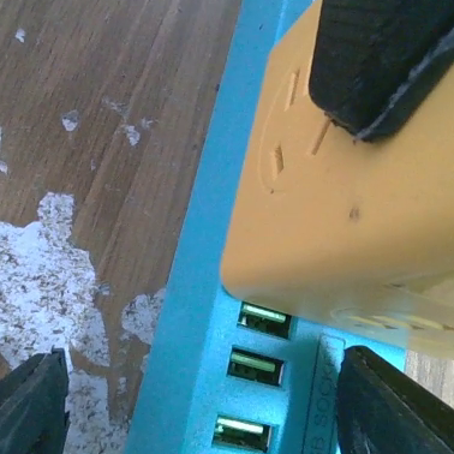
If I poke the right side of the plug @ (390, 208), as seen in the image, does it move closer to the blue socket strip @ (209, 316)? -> yes
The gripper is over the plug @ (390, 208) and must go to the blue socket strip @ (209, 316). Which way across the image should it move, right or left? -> left
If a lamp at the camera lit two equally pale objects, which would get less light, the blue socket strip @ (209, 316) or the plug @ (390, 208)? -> the blue socket strip
